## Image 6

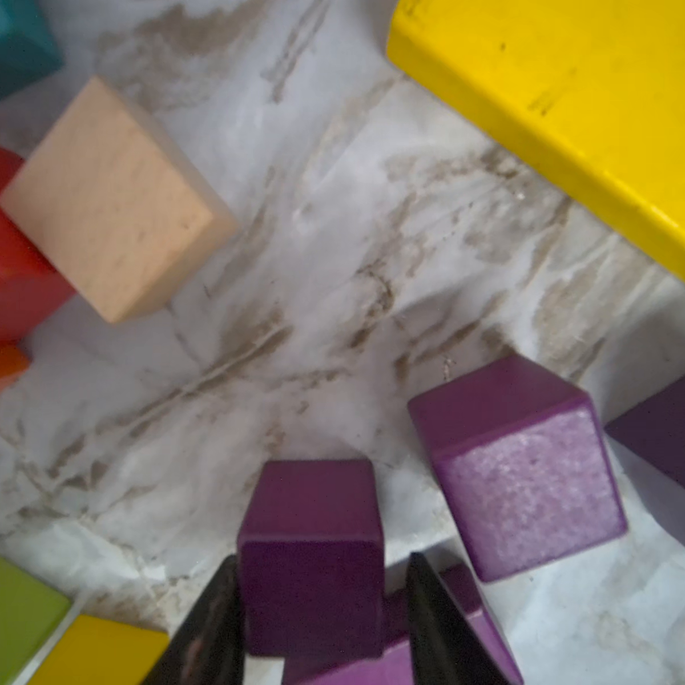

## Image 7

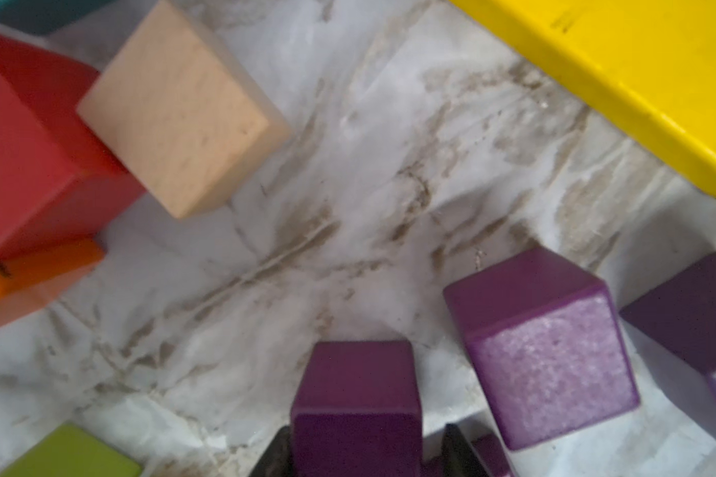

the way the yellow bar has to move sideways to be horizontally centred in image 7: left.
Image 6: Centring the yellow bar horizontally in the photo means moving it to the left.
